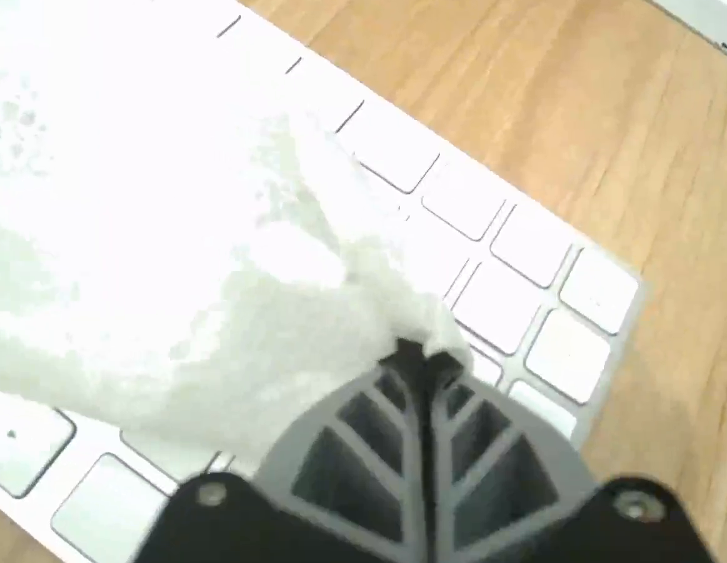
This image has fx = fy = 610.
Depth of the point at 140,105 from the viewer in millimeters?
Answer: ~133 millimetres.
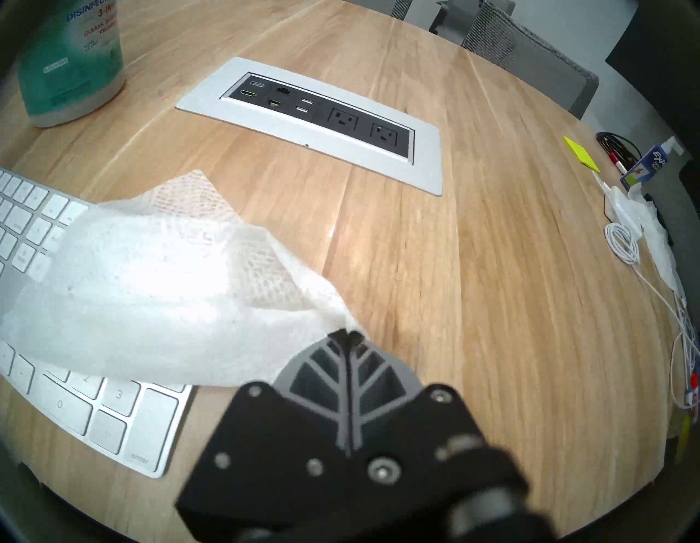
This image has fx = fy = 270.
Depth of the point at 306,517 from the viewer in millimeters?
Answer: ~38 millimetres.
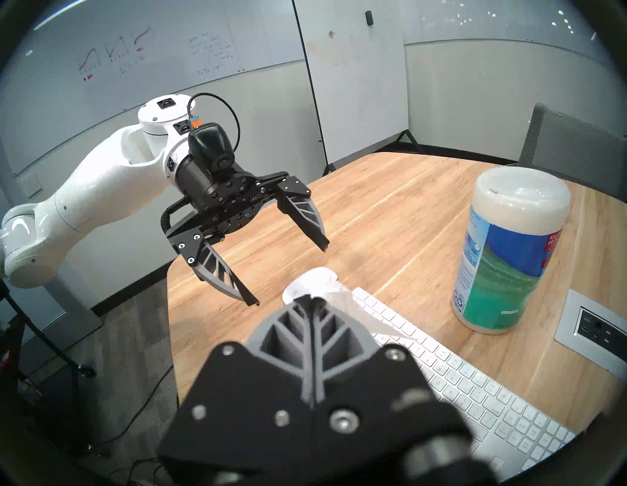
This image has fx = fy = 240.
Depth of the point at 370,355 from the viewer in millimeters?
Answer: ~72 millimetres.
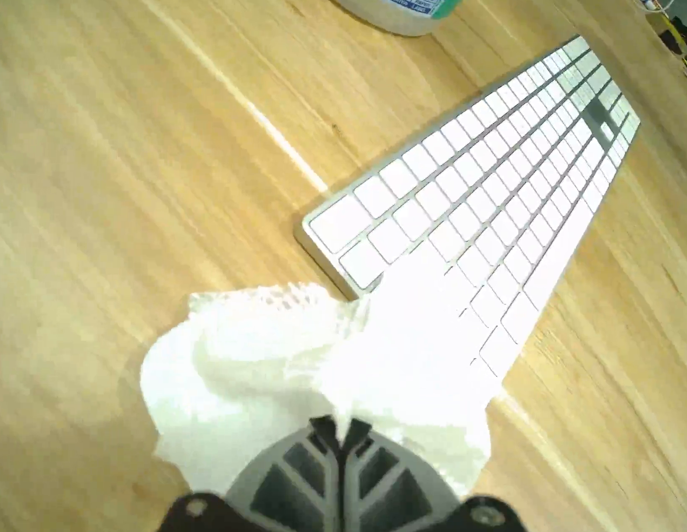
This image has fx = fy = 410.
Depth of the point at 406,54 from the viewer in millimeters?
Answer: ~252 millimetres.
